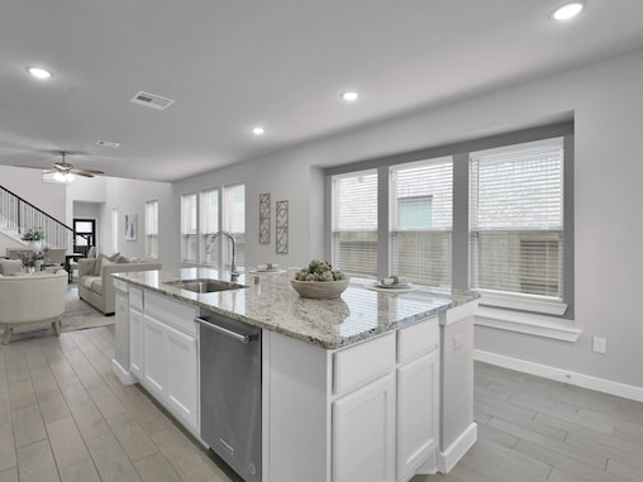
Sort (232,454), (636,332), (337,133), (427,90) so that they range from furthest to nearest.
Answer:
(337,133) → (427,90) → (636,332) → (232,454)

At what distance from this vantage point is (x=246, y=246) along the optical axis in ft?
21.1

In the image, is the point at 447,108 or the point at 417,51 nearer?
the point at 417,51

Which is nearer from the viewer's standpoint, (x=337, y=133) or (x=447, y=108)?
(x=447, y=108)

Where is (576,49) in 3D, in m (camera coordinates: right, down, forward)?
(1.81, -1.37, 2.73)

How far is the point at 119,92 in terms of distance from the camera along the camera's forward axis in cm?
335

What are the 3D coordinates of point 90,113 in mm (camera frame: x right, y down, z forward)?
(-2475, -1367, 3844)

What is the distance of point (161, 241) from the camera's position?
8.89 m

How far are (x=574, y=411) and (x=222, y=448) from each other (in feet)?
7.86

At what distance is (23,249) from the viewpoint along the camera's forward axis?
915cm

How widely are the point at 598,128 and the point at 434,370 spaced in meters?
2.42

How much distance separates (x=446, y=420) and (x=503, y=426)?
73cm

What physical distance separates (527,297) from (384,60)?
2.50 meters

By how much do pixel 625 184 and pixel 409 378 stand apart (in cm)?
241

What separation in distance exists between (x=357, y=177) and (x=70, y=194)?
35.3ft

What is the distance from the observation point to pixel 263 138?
16.4 ft

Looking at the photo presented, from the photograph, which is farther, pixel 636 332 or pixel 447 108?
pixel 447 108

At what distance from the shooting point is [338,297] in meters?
2.12

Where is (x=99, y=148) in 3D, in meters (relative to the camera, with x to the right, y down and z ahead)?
(-3.32, -1.38, 5.37)

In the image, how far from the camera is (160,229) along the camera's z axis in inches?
354

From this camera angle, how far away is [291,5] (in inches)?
84.6

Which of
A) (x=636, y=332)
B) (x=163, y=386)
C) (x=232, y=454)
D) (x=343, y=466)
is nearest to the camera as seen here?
(x=343, y=466)

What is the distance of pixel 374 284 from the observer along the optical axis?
2.64 metres
